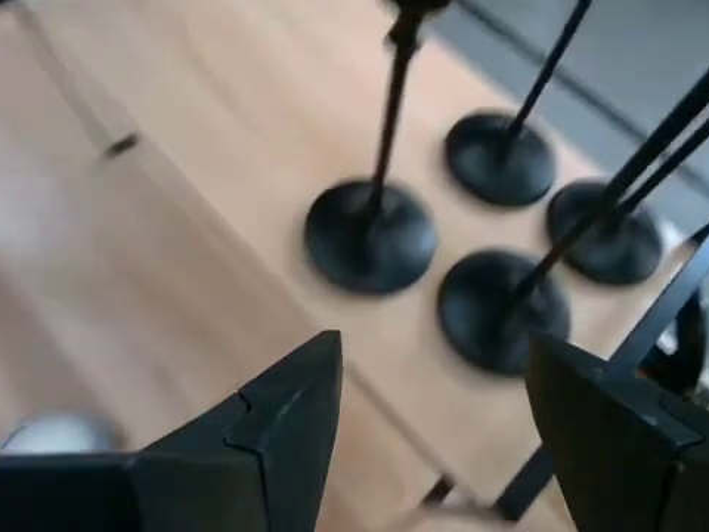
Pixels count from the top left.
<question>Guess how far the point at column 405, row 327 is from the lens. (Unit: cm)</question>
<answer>It's about 23.9 cm away.</answer>
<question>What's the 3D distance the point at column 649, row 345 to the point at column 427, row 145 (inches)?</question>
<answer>Approximately 6.5 in.</answer>
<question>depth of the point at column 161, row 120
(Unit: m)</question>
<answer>I'd estimate 0.286 m.</answer>
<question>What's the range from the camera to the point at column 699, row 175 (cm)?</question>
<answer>It's about 159.0 cm away.</answer>
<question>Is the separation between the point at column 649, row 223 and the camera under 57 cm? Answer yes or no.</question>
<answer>yes</answer>
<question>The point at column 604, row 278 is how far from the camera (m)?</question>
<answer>About 0.251 m.</answer>
